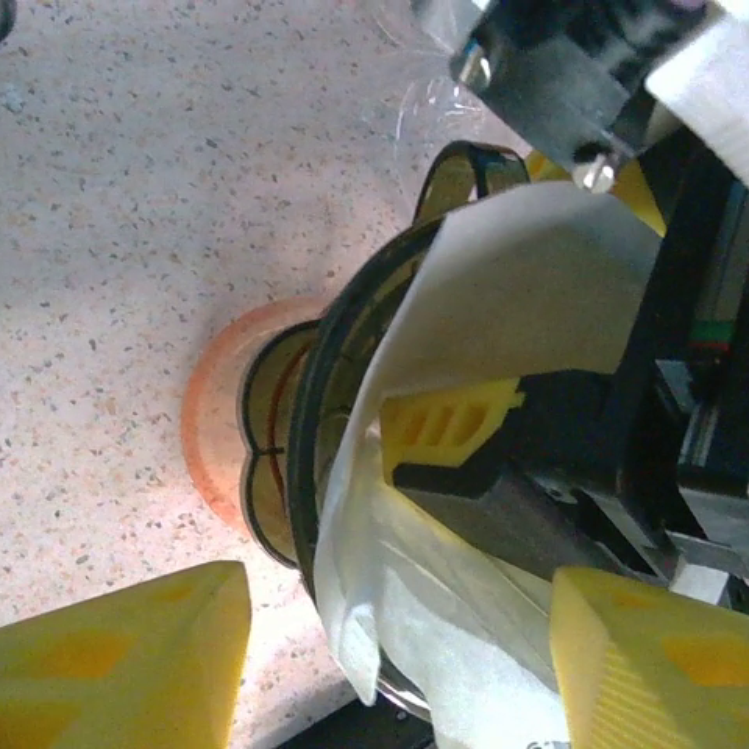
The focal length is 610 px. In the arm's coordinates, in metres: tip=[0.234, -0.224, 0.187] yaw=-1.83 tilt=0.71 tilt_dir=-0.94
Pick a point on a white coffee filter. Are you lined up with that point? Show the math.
White coffee filter: pixel (532, 281)
Where the gripper would land if lowered vertically: (256, 512)
Error right in the image ≈ 0.032 m
Error up in the image ≈ 0.053 m
Image right, in the arm's axes = (cos(yaw), sin(yaw)) = (cos(-1.83), sin(-1.83)) = (-0.256, -0.967)
Image up, in the arm's axes = (-sin(yaw), cos(yaw)) = (0.967, -0.256)
Move = error right * image right + error up * image up = 0.032 * (-0.256, -0.967) + 0.053 * (0.967, -0.256) = (0.043, -0.045) m
Goal = tip + move = (0.234, -0.224) + (0.043, -0.045) = (0.277, -0.269) m
Distance to move = sqrt(0.043^2 + (-0.045)^2) = 0.062 m
Lined up (within 0.02 m)? 0.062 >= 0.02, so no
